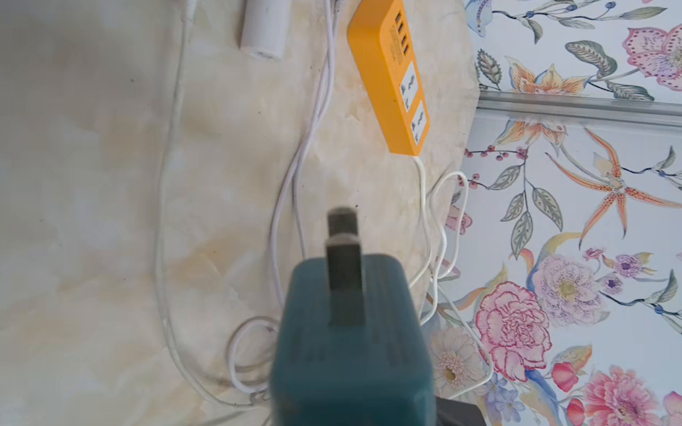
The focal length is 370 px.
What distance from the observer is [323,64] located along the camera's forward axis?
11.20 inches

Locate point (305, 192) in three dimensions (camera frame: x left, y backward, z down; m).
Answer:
(0.028, -0.296, -0.016)

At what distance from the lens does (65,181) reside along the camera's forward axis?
0.512 ft

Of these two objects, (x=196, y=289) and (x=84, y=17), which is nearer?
(x=84, y=17)

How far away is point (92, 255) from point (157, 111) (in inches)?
2.70

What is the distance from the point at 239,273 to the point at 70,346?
0.097 metres

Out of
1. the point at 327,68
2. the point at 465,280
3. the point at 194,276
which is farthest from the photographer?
the point at 465,280

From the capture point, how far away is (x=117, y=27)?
16.0 centimetres

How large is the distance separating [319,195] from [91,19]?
0.627 ft

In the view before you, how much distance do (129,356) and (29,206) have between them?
86mm

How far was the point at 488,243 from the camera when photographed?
2.412 feet

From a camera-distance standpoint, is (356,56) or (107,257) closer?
(107,257)

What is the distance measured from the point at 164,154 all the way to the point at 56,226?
0.054 meters

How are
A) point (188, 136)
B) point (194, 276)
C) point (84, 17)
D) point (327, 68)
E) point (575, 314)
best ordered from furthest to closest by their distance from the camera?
point (575, 314), point (327, 68), point (194, 276), point (188, 136), point (84, 17)

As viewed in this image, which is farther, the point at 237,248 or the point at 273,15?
the point at 237,248

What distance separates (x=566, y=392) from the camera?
24.23 inches

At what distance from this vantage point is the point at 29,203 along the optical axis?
14.8 centimetres

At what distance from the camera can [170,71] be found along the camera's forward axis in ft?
0.601

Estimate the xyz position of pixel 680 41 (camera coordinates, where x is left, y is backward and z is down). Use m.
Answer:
(-0.496, -0.512, -0.234)

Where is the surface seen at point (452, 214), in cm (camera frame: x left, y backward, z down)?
(-24.0, -78.3, 0.3)

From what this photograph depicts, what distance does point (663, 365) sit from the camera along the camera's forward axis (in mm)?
569

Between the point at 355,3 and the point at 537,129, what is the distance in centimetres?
60.0

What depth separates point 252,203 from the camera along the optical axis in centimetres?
24.9
